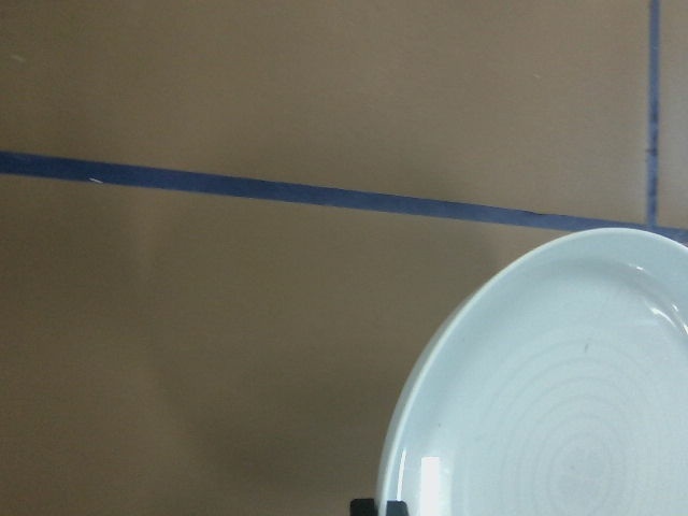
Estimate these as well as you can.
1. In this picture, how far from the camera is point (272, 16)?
254 mm.
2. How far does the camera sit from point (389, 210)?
273 mm.
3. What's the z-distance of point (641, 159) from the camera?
342 mm.
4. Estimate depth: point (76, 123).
221 mm.
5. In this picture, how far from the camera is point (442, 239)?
285 mm.
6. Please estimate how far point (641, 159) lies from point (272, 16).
261 mm.
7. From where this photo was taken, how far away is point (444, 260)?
285 mm.
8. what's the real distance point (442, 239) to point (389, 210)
36 mm.
